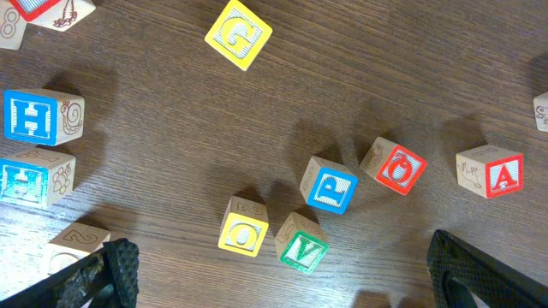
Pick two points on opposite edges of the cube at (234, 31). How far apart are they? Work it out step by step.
True size ~ 3.0 cm
Edge pixels: (218, 19), (259, 49)
Size in the image = sqrt((259 - 218)**2 + (49 - 19)**2) = 51 px
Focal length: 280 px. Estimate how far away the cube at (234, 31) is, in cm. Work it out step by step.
Depth = focal length * true size / size in the image = 280 * 3.0 / 51 = 16.5 cm
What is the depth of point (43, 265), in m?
0.195
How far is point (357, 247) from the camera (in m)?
0.251
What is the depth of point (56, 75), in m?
0.192
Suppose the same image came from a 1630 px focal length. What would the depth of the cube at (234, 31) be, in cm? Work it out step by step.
Depth = focal length * true size / size in the image = 1630 * 3.0 / 51 = 95.9 cm
